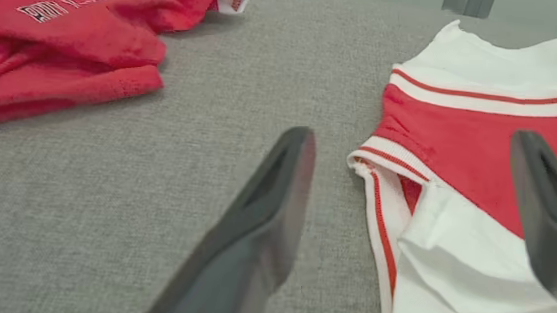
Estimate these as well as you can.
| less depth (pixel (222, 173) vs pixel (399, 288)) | Pixel (399, 288). |
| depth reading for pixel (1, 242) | 21.0 centimeters. |
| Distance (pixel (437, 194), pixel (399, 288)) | 3.7 centimeters. |
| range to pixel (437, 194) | 18.0 centimeters. |
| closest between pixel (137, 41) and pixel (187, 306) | Pixel (187, 306). |
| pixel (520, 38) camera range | 36.7 centimeters. |
